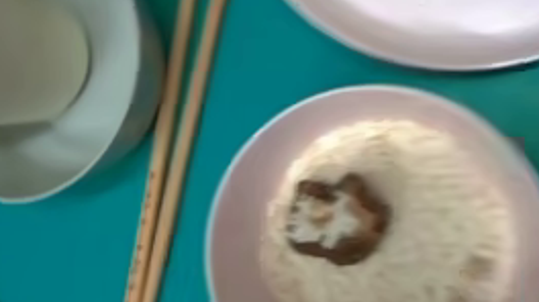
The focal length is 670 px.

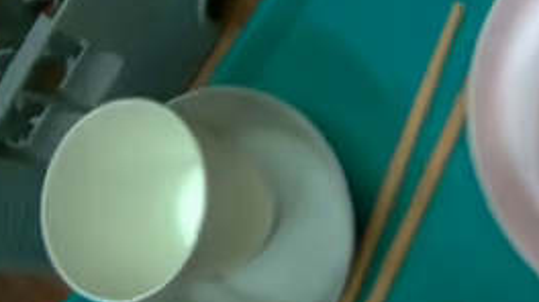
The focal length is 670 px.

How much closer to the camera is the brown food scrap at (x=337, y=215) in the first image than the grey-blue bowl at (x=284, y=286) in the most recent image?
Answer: 6.2 cm
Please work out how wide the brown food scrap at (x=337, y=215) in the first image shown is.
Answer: 3.7 cm
